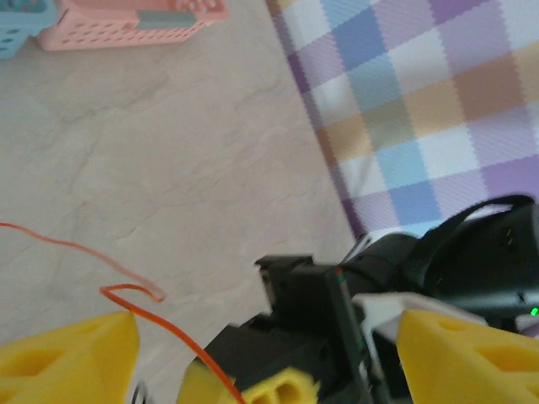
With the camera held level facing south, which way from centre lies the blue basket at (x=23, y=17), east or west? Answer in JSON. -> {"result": "east"}
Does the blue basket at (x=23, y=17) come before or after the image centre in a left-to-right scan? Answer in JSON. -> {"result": "before"}
